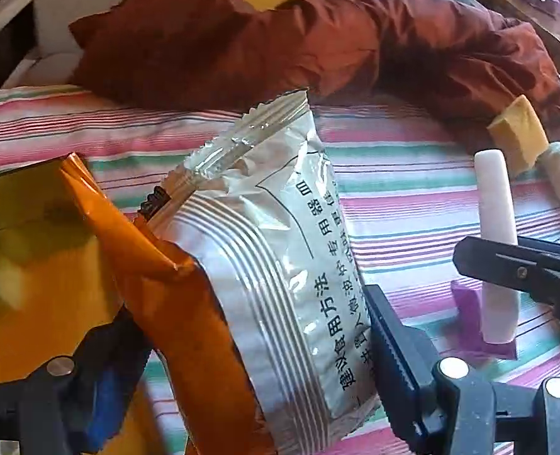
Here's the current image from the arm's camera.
<question>whether the point at (274, 201) is farther from the viewer than the point at (548, 7)
(yes/no)</question>
<answer>No.</answer>
<question>whether the point at (141, 156) is farther from the viewer than the point at (2, 299)
(yes/no)</question>
<answer>Yes.</answer>
<question>whether the point at (204, 372) is farther from the viewer than the point at (421, 255)
(yes/no)</question>
<answer>No.</answer>
<question>does the point at (496, 396) exceed 0.12 m in distance from the camera
(yes/no)</question>
<answer>No.</answer>
